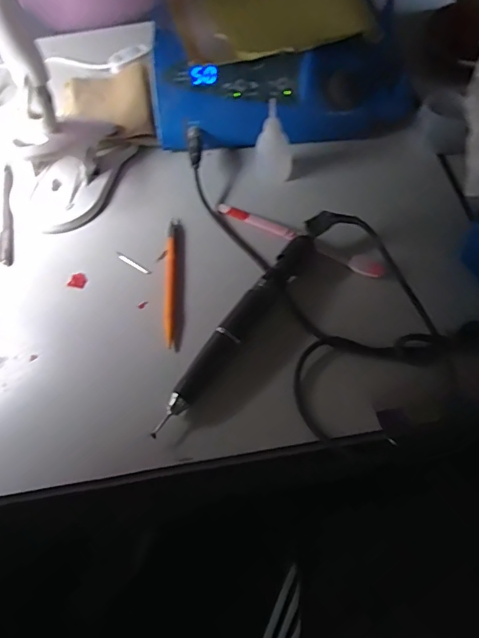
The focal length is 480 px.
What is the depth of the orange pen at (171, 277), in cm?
44.1
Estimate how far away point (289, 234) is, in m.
0.447
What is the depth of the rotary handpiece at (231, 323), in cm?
40.6
